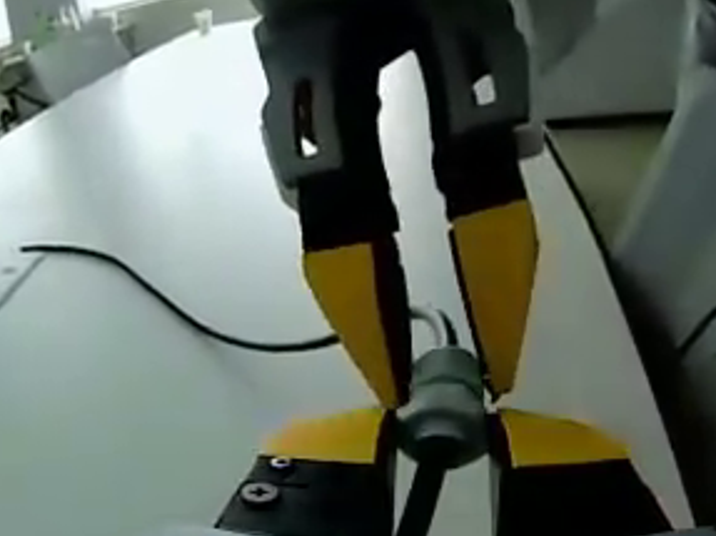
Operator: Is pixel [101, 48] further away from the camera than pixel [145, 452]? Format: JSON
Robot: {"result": true}
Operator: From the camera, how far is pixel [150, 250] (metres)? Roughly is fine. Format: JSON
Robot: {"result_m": 0.5}
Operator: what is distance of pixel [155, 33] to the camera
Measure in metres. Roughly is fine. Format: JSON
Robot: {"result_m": 2.5}
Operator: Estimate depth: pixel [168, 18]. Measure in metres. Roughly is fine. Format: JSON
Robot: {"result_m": 2.4}
